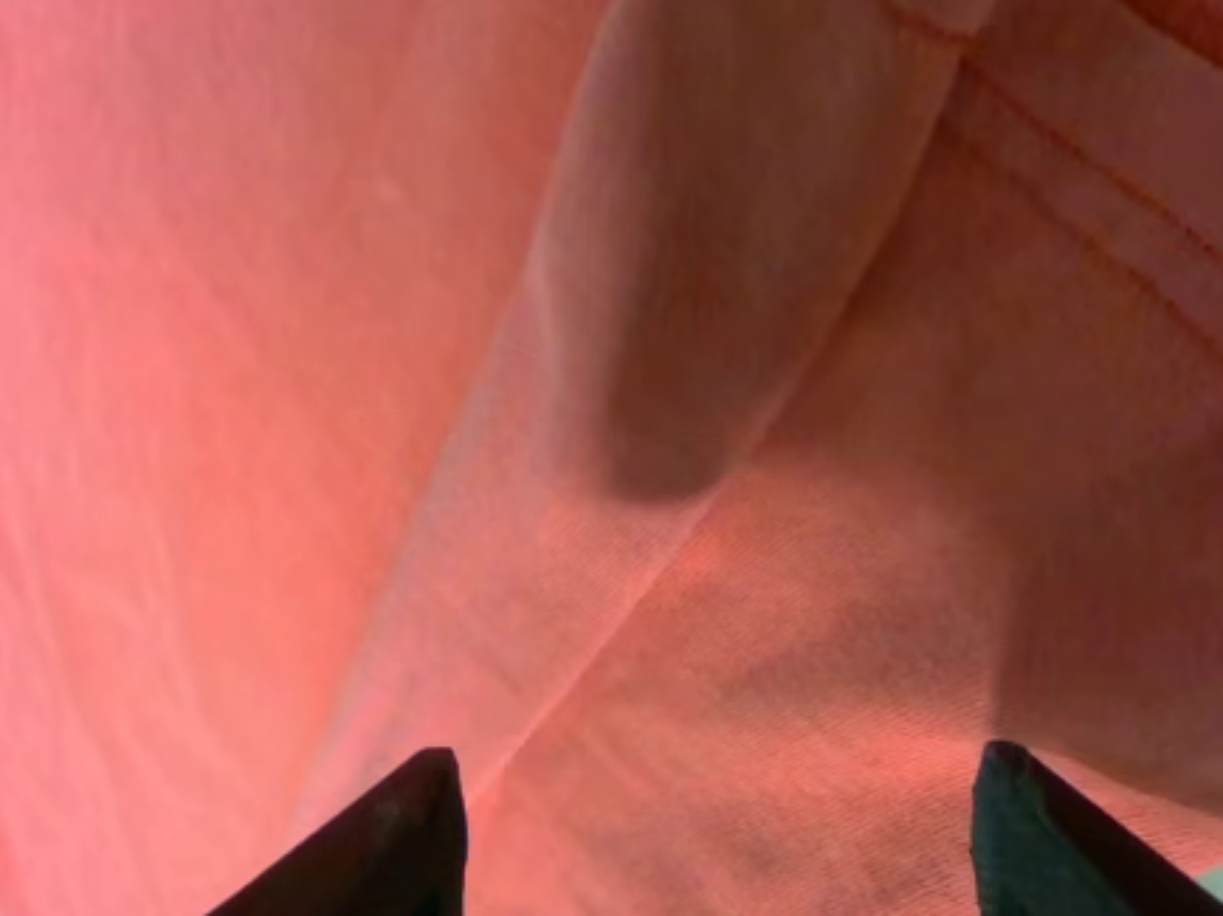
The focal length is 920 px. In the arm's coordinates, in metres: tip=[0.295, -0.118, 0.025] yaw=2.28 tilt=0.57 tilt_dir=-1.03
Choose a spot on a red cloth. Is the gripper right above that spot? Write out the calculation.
Red cloth: pixel (663, 317)
Going straight down, the gripper lands at: (859, 664)
Gap right in the image ≈ -0.023 m
Gap up in the image ≈ 0.046 m
Image right, in the arm's axes = (cos(yaw), sin(yaw)) = (cos(2.28), sin(2.28)) = (-0.651, 0.759)
Image up, in the arm's axes = (-sin(yaw), cos(yaw)) = (-0.759, -0.651)
Move = gap right × image right + gap up × image up = -0.023 × (-0.651, 0.759) + 0.046 × (-0.759, -0.651) = (-0.020, -0.047) m
New position = tip + move = (0.295, -0.118) + (-0.020, -0.047) = (0.275, -0.165) m
Distance to move = √((-0.020)² + (-0.047)²) = 0.051 m
Lined up (within 0.02 m)? 0.051 ≥ 0.02, so no
